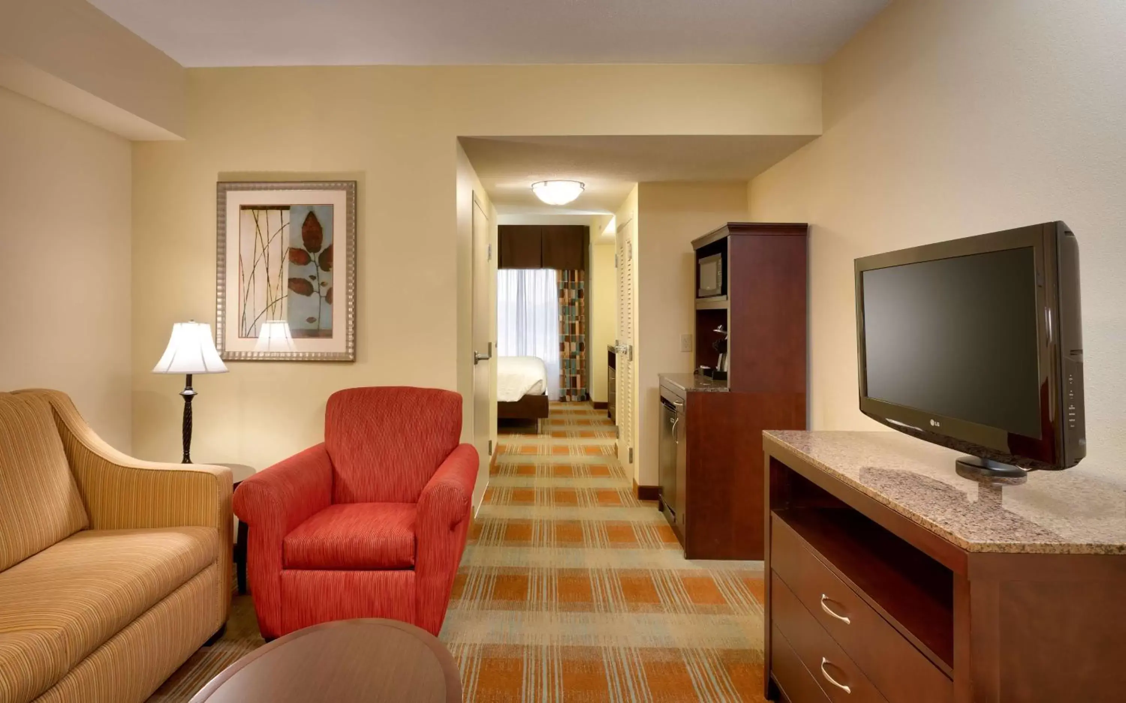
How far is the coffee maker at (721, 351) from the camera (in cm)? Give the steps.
Edges: (720, 324), (720, 379)
Actual size ≈ 35.4 cm
Size in the image = 379 - 324 = 55 px
Focal length ≈ 570 px
Distance = focal length * actual size / size in the image = 570 * 35.4 / 55 = 366.9 cm
